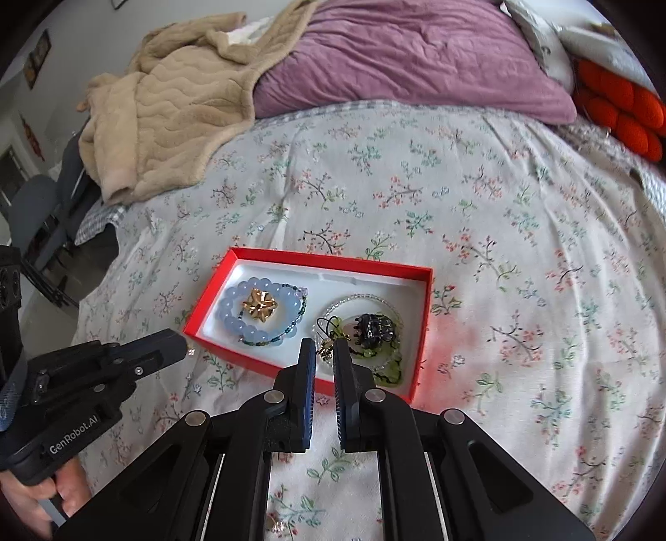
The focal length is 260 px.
From the camera's viewpoint, the closer of the spot at pixel (501, 270) and the spot at pixel (467, 145) is the spot at pixel (501, 270).
In camera coordinates, the spot at pixel (303, 318) has a depth of 194 mm.
The distance from the camera to the spot at pixel (197, 337) is 180 mm.
Comparing the spot at pixel (370, 380) with the spot at pixel (303, 139), the nearer to the camera is the spot at pixel (370, 380).
The camera sees the spot at pixel (272, 436) at a depth of 65 mm.
The straight-line distance between the spot at pixel (501, 270) and the spot at pixel (467, 145) is 196 mm.
